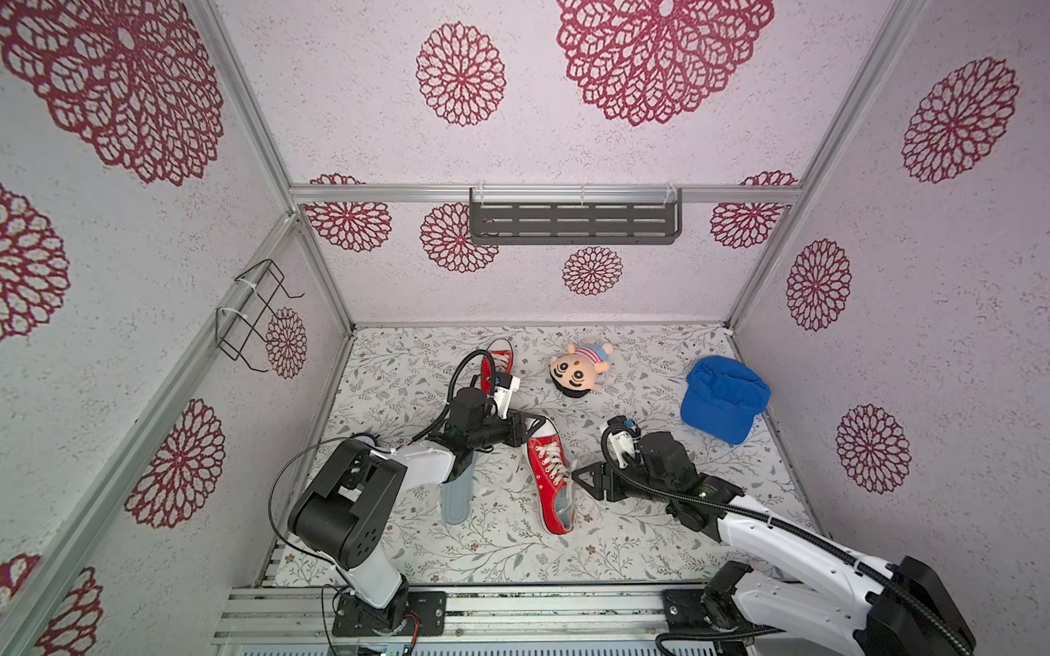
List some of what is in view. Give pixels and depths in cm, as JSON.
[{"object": "plush doll head toy", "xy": [574, 373], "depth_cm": 101.6}, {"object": "blue cap", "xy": [722, 399], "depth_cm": 102.3}]
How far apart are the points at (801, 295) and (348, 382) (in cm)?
118.1
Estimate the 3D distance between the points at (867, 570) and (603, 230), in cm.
76.5
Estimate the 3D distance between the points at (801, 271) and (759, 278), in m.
0.137
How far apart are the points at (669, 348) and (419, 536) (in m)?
0.830
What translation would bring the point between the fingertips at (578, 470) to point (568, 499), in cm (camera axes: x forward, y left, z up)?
1.0, 1.9, -5.9
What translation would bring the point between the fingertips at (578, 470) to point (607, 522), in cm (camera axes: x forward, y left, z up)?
6.8, -7.0, -12.8
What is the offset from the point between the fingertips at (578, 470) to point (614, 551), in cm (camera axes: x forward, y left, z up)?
3.0, -7.8, -17.2
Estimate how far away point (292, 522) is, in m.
0.475
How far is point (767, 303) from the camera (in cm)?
113.8
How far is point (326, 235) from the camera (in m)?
1.044
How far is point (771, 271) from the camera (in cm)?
110.1
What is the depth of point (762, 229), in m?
1.044
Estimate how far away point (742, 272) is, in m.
1.149
